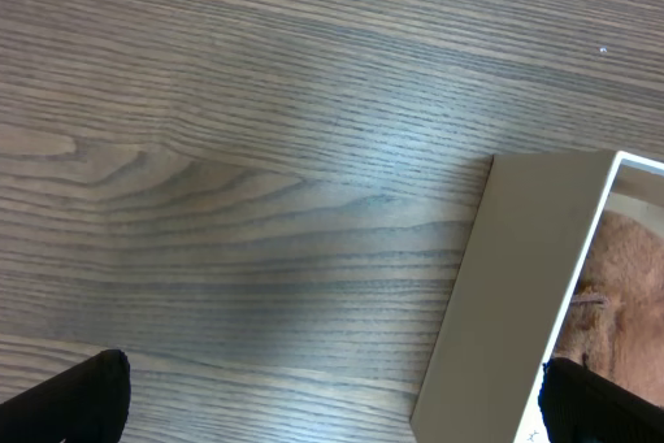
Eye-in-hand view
Estimate the straight-line distance from the gripper tips to the brown plush at pixel column 632, row 328.
1) 6.5 cm
2) 14.1 cm
Answer: 2) 14.1 cm
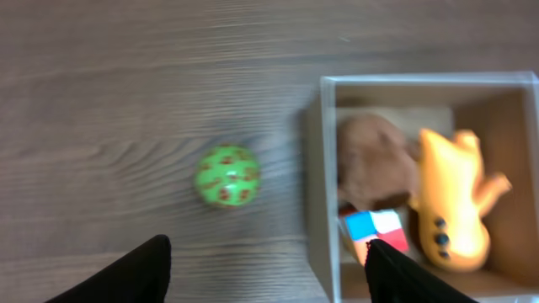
Estimate the straight-line distance from the gripper tips to the container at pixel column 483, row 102.
1) 30.8 cm
2) 16.2 cm
Answer: 1) 30.8 cm
